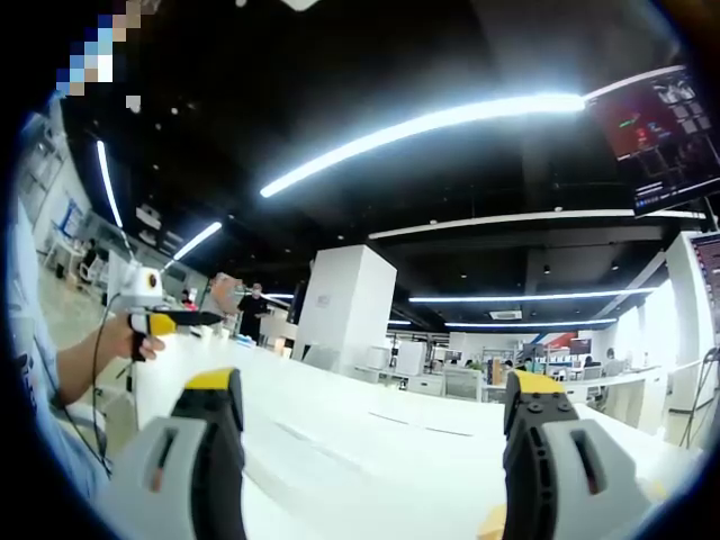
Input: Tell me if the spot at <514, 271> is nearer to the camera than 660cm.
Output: Yep
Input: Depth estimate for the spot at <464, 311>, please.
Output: 532.1cm
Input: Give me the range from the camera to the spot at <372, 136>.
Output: 183.9cm
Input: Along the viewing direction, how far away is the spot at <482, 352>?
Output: 496.1cm
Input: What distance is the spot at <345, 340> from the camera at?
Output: 304.0cm
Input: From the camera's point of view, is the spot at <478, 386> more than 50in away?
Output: Yep
